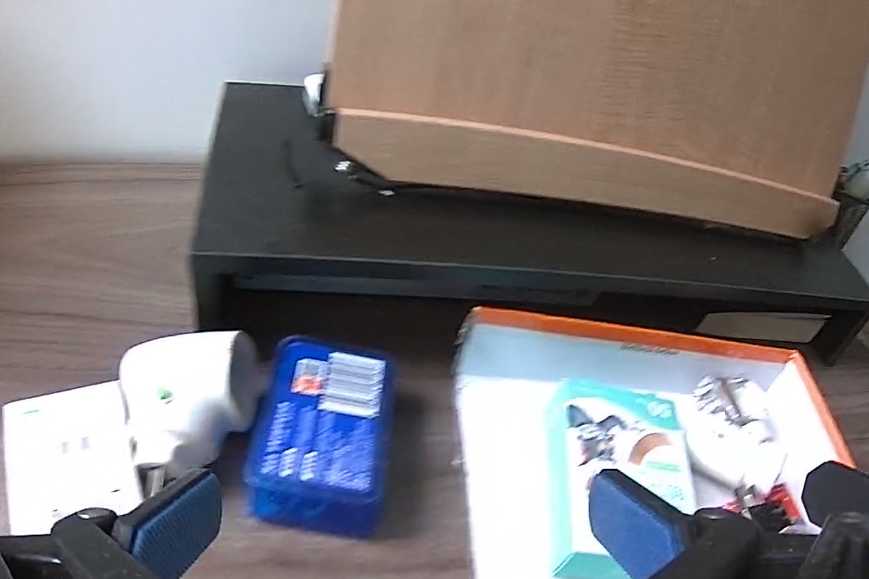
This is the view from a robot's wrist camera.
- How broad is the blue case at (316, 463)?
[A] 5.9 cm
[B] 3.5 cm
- A
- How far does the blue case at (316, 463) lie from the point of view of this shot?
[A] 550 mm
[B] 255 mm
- B
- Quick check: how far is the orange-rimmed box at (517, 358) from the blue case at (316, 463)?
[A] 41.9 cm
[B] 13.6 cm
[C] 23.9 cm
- B
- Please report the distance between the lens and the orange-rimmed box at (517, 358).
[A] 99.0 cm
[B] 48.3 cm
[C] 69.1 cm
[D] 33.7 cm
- D
